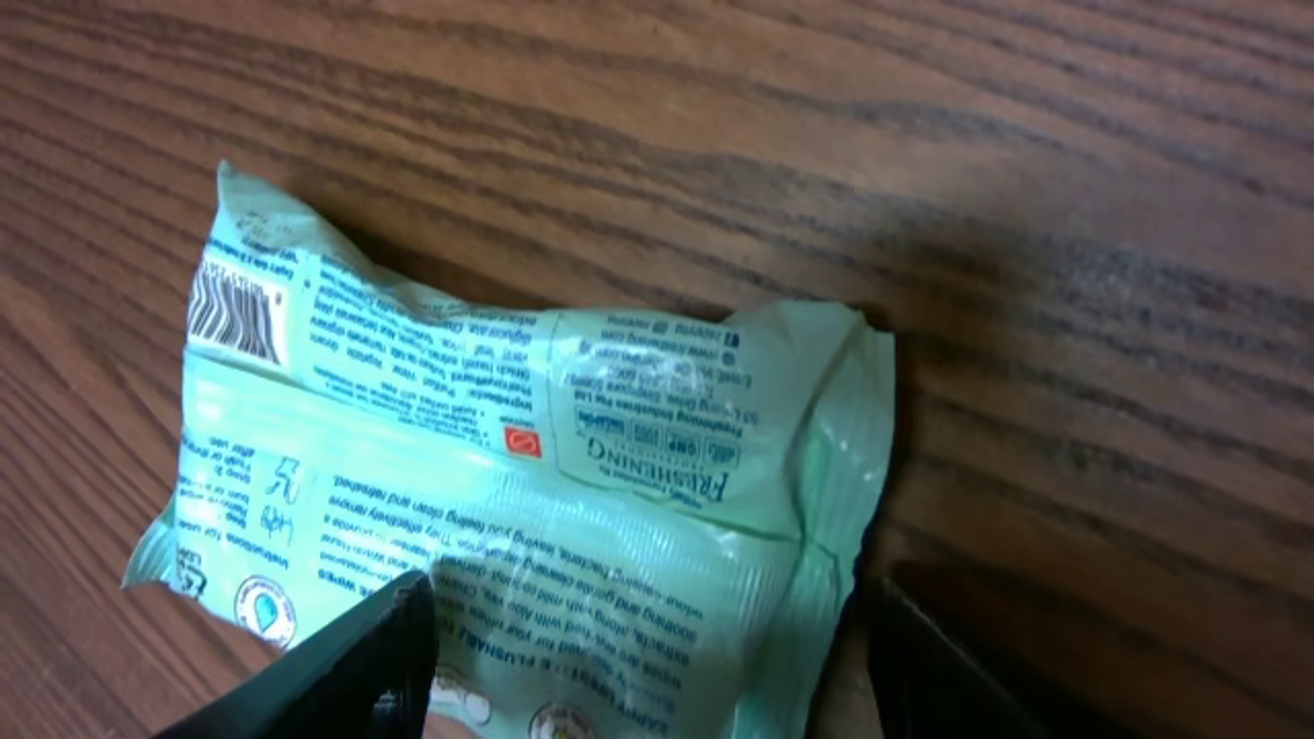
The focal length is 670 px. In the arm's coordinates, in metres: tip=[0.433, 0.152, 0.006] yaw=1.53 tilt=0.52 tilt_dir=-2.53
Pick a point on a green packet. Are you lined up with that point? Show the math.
Green packet: at (619, 462)
Spot straight below the gripper: (649, 611)
Gap right in the picture ~ -0.002 m
Gap up in the picture ~ 0.023 m
Picture right, in the arm's axes = (cos(yaw), sin(yaw)) = (cos(1.53), sin(1.53)) = (0.041, 0.999)
Picture up, in the arm's axes = (-sin(yaw), cos(yaw)) = (-0.999, 0.041)
Move = gap right * picture right + gap up * picture up = -0.002 * (0.041, 0.999) + 0.023 * (-0.999, 0.041) = (-0.023, -0.001) m
Target = tip + move = (0.433, 0.152) + (-0.023, -0.001) = (0.410, 0.151) m
Length of the move = sqrt((-0.023)**2 + (-0.001)**2) = 0.023 m
Lined up (within 0.02 m)? 0.023 >= 0.02, so no
